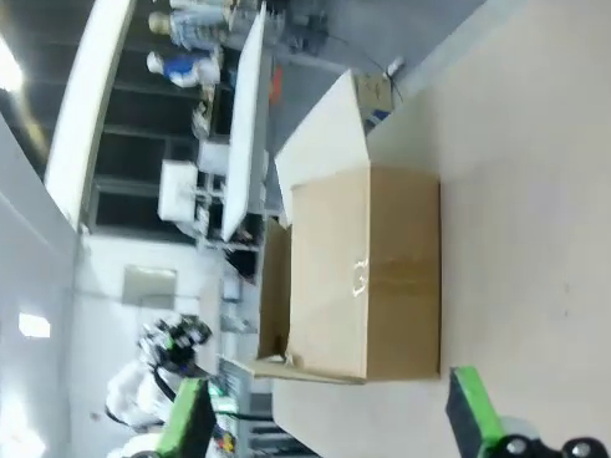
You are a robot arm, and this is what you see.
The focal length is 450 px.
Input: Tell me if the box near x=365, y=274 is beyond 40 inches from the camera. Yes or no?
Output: No
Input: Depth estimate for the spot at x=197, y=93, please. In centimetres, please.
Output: Approximately 667.1 centimetres
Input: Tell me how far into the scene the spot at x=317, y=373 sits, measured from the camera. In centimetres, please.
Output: Approximately 51.1 centimetres
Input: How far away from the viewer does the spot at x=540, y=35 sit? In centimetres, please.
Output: Approximately 39.5 centimetres
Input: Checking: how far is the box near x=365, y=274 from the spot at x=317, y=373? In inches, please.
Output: Approximately 5.2 inches
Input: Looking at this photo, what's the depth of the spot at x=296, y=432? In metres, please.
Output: Approximately 0.975 metres
